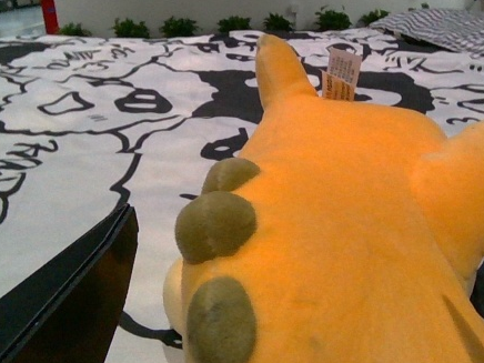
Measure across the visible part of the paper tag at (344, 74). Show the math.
True span ≈ 2.1 cm
Edge pixels: (325, 71), (357, 77)
Apparent span = √((357 - 325)² + (77 - 71)²) = 33 px
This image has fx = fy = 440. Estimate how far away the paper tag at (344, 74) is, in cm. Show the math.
Distance = focal length × true span / apparent span = 440 × 2.1 / 33 = 28.0 cm
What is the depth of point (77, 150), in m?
0.48
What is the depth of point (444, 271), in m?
0.14
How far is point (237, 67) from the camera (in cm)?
89.7
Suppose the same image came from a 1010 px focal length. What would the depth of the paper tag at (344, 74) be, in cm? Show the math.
Distance = focal length × true span / apparent span = 1010 × 2.1 / 33 = 64.3 cm
